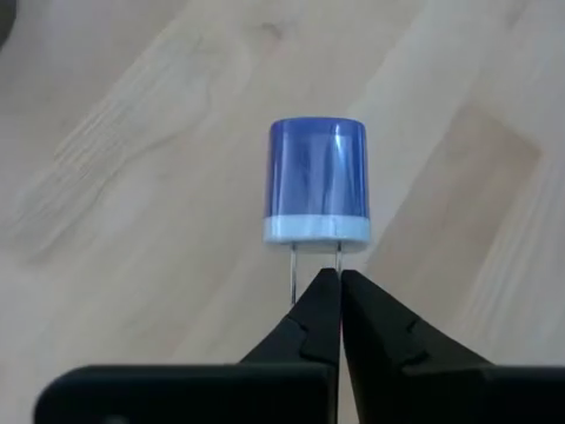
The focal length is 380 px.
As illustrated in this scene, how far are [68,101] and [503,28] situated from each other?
22.0cm

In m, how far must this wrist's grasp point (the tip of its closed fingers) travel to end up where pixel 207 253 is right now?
0.07

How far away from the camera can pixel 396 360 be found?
59 mm

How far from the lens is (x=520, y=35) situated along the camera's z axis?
7.81 inches

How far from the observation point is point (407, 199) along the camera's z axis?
0.18m

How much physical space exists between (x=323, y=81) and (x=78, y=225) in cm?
12.7

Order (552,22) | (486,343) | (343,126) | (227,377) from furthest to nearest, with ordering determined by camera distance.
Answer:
(552,22), (486,343), (343,126), (227,377)

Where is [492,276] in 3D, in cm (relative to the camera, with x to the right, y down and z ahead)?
(9.8, 3.0, 17.1)

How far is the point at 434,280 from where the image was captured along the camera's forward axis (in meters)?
0.17

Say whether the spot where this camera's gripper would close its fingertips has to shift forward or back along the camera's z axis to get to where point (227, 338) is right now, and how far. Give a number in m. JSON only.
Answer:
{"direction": "forward", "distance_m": 0.049}

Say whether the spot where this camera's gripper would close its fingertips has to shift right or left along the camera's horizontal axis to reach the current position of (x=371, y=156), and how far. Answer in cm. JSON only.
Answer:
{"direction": "right", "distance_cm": 2.6}

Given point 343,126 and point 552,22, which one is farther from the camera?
point 552,22

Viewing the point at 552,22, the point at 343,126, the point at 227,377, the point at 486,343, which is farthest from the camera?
the point at 552,22

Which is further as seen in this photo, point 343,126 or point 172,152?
point 172,152

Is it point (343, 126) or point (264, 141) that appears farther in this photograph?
point (264, 141)

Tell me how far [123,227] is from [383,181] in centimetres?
11.7

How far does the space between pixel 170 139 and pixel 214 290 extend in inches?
2.74

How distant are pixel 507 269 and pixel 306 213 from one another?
0.13 meters

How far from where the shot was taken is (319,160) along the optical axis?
3.95 inches

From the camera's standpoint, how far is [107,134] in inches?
6.74

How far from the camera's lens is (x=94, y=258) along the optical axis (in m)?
0.16

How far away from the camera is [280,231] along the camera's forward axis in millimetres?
100

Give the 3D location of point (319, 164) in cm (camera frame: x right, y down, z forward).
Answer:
(1.0, -1.2, 10.0)

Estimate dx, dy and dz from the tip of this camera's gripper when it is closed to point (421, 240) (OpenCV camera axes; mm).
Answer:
(48, -7, 63)

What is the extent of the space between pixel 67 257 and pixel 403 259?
0.469 feet

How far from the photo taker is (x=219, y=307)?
0.525 ft

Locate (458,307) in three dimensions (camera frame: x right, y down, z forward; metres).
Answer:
(0.080, 0.043, 0.167)
